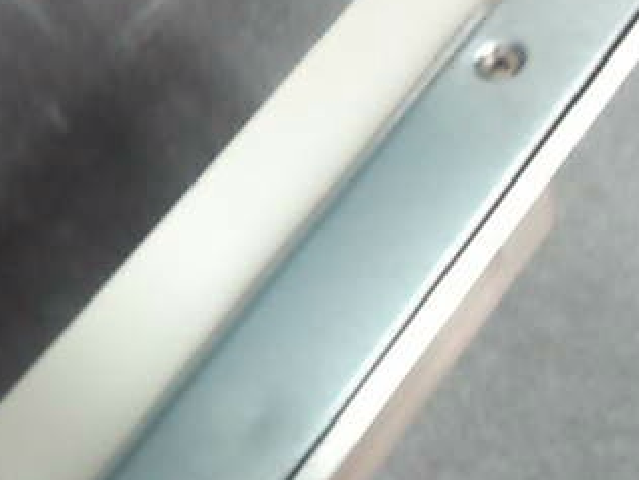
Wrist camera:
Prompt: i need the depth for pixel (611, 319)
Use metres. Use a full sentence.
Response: The depth of pixel (611, 319) is 0.255 metres.

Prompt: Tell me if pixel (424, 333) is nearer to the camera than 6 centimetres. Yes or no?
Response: no

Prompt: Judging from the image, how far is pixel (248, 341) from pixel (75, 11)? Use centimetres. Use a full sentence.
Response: Measured in 3D, the distance from pixel (248, 341) to pixel (75, 11) is 16.2 centimetres.

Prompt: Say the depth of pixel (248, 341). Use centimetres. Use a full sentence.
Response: Pixel (248, 341) is at a depth of 10.5 centimetres.

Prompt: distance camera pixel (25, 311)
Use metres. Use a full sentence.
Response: Measured from the camera, pixel (25, 311) is 0.220 metres away.

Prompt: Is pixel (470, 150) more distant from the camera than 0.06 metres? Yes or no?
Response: yes

